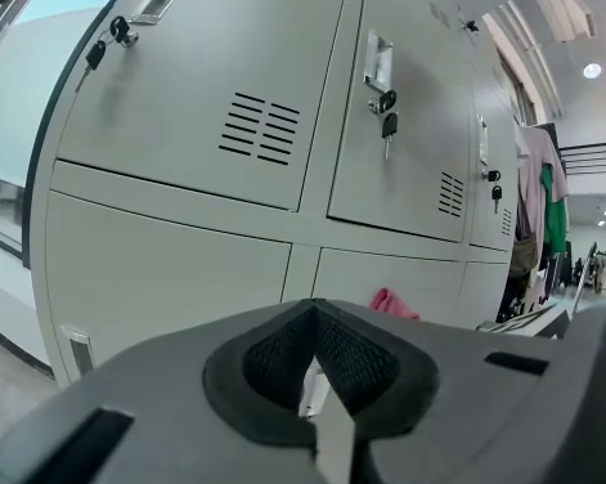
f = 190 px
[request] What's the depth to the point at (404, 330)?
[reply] I'd say 8.0 centimeters.
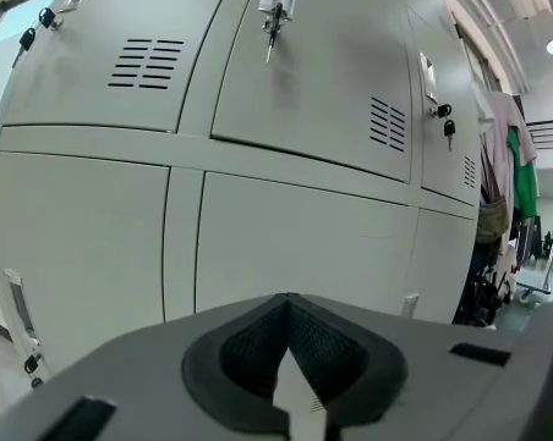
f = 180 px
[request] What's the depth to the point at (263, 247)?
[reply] I'd say 17.8 centimeters.
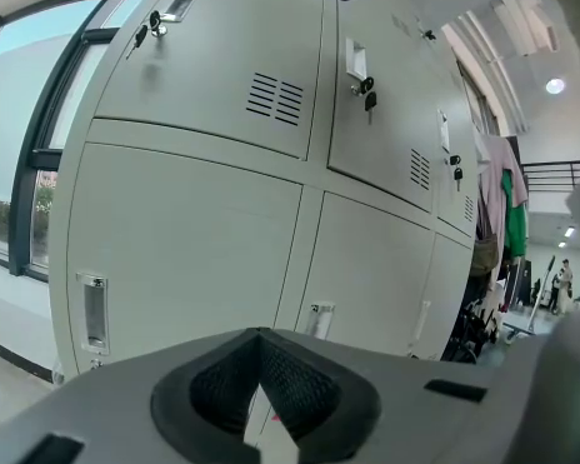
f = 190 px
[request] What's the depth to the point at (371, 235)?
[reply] I'd say 27.8 centimeters.
